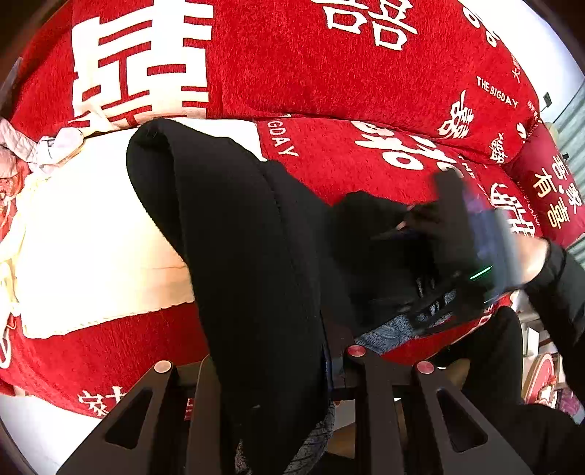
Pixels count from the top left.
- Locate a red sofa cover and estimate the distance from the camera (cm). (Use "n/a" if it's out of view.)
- (329, 73), 35.1 centimeters
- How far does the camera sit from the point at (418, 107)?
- 44.4 centimeters
